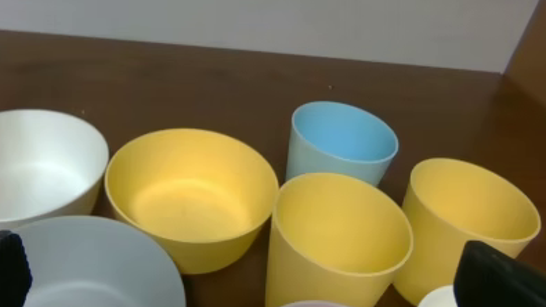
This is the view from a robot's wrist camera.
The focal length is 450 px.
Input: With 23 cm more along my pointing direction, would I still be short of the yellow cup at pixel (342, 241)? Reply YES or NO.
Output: NO.
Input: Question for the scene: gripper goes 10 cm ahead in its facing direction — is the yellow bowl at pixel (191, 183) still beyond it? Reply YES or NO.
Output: YES.
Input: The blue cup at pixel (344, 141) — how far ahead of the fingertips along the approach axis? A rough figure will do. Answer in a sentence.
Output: Looking down the gripper's axis, the fingertips are behind the blue cup at pixel (344, 141) by 24 cm.
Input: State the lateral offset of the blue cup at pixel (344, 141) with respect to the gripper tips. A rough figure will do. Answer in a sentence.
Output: Centering the tool tip on the blue cup at pixel (344, 141) calls for a sideways translation of 8 cm right.
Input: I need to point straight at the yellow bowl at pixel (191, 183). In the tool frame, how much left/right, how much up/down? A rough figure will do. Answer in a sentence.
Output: The alignment correction needed for the yellow bowl at pixel (191, 183) in gripper coordinates is 4 cm left and 14 cm down.
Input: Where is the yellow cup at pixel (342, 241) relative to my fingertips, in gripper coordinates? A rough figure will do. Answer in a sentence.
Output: The TCP reaches the yellow cup at pixel (342, 241) after a tool-frame translation of 7 cm right, 12 cm down and 15 cm forward.
